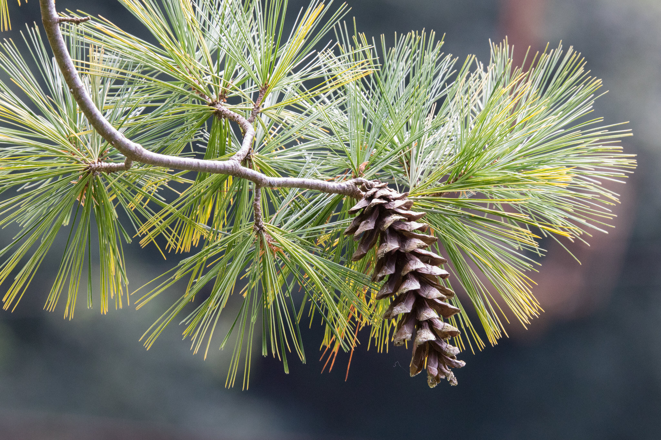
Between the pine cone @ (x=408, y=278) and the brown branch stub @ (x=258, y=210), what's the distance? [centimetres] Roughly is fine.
11 centimetres
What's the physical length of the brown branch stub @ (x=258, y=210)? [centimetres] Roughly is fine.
3 centimetres
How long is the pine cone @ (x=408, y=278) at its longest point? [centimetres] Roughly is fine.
13 centimetres
